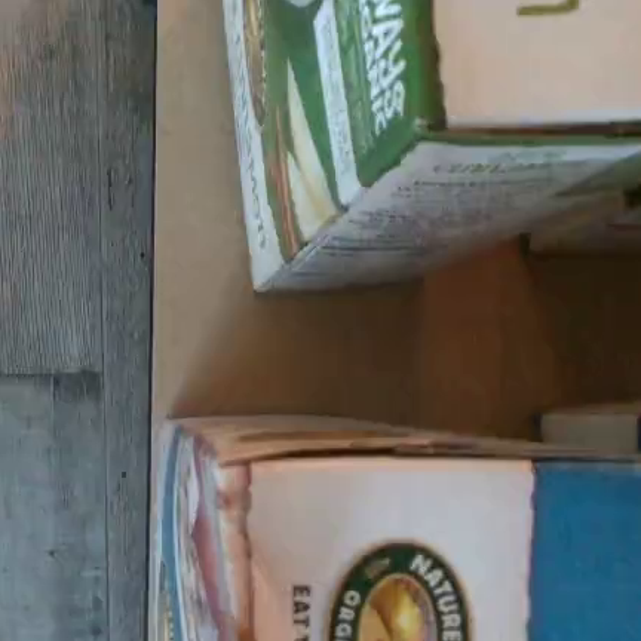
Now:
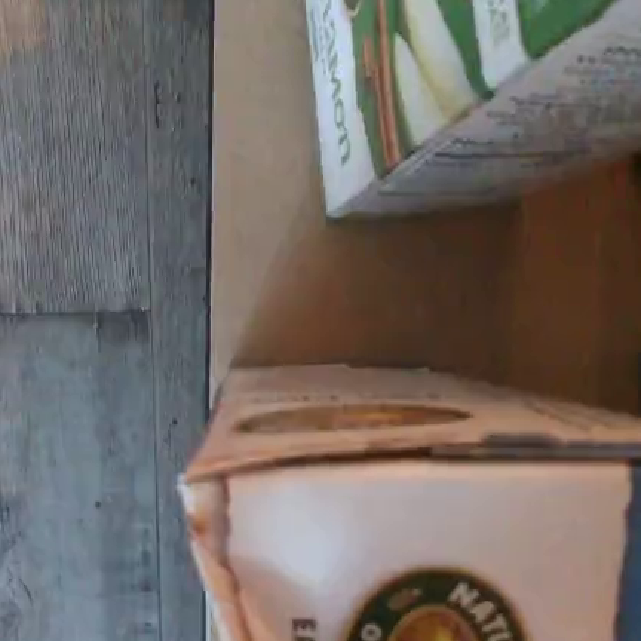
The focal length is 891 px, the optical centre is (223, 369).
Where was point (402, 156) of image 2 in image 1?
[298, 247]
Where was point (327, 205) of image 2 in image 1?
[253, 281]
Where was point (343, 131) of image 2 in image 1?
[260, 221]
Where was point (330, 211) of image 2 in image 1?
[256, 286]
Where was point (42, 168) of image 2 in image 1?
[4, 244]
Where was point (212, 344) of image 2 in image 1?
[154, 404]
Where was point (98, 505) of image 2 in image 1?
[52, 553]
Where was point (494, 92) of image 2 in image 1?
[347, 208]
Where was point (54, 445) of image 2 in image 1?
[11, 498]
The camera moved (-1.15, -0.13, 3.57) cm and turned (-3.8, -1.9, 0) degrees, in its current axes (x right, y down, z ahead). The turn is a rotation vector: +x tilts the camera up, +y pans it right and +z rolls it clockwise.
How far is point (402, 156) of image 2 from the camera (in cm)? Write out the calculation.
Match in image 1: (298, 247)
Lens distortion: small
Corrected for the turn = (298, 247) rotated by (3.8, 1.9, 0) degrees = (329, 186)
Shift in x = 329 - 402 = -73 px
Pixels from centre = 329 - 223 = 106 px
Depth = (focal length · move right - pixels from centre · move ahead) / shift = (891 · (-1.15) - 106 · 3.57) / (-73) = (-1024.65 - 378.42) / (-73) = -1403.07 / (-73) = 19.2 cm
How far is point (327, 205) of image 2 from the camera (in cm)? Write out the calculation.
Match in image 1: (253, 281)
Lens distortion: small
Corrected for the turn = (253, 281) rotated by (3.8, 1.9, 0) degrees = (283, 221)
Shift in x = 283 - 327 = -44 px
Pixels from centre = 283 - 223 = 60 px
Depth = (focal length · move right - pixels from centre · move ahead) / shift = (891 · (-1.15) - 60 · 3.57) / (-44) = (-1024.65 - 214.2) / (-44) = -1238.85 / (-44) = 28.2 cm
